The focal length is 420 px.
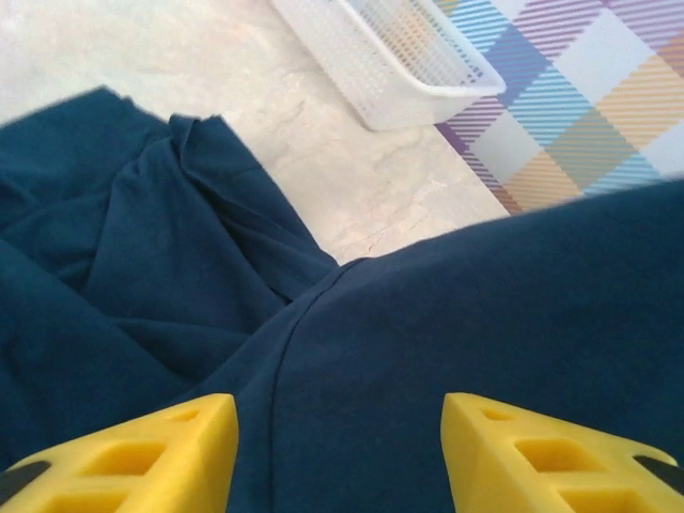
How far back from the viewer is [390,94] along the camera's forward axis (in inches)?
19.92

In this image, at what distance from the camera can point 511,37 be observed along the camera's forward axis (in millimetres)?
632

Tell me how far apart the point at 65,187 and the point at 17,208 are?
0.116 ft

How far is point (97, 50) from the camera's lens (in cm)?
40.8

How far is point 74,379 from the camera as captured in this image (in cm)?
23.8

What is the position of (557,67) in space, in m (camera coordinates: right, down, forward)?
(0.323, -0.277, 0.605)

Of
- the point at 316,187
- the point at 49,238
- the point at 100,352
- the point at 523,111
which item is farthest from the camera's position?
the point at 523,111

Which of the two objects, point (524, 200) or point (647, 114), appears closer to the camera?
point (647, 114)

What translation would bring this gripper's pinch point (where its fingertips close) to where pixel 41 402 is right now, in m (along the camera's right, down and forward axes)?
(-0.162, 0.044, 0.134)

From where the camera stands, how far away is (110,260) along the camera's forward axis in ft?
0.90

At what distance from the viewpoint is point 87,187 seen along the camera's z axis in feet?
1.00

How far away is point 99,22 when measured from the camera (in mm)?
430

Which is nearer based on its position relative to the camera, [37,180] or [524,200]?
[37,180]

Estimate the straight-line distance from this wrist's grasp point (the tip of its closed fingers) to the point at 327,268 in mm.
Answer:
281

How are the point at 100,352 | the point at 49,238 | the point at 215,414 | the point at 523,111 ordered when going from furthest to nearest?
the point at 523,111 > the point at 49,238 > the point at 100,352 > the point at 215,414

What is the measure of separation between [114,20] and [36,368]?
15.09 inches

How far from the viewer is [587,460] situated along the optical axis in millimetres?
65

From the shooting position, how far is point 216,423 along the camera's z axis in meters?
0.08

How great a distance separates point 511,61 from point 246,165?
493 millimetres

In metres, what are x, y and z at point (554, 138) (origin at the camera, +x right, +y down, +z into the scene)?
(0.334, -0.183, 0.637)

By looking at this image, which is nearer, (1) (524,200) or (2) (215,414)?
(2) (215,414)

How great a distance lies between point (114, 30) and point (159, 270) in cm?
30.6

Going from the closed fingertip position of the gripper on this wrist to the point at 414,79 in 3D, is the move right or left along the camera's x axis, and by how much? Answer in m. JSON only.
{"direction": "right", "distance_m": 0.087}

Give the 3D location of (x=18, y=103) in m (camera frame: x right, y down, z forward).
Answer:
(-0.256, -0.125, 0.335)

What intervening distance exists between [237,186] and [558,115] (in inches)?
20.28

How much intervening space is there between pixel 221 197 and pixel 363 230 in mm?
172

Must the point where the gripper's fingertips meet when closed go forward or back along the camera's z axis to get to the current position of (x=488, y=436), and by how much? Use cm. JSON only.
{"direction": "back", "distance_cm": 2.3}
